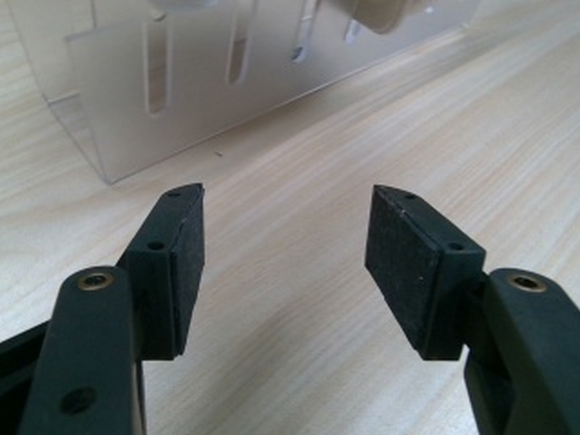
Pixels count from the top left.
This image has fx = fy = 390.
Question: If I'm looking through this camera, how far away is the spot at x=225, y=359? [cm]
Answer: Close to 13.3 centimeters.

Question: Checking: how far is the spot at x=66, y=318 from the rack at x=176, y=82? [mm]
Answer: They're about 114 millimeters apart.

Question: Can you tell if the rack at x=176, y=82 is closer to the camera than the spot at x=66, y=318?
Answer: no

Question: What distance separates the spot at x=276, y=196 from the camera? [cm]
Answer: It's about 18.0 centimeters away.

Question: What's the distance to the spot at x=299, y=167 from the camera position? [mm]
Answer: That's 194 millimeters.

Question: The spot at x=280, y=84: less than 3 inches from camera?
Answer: no

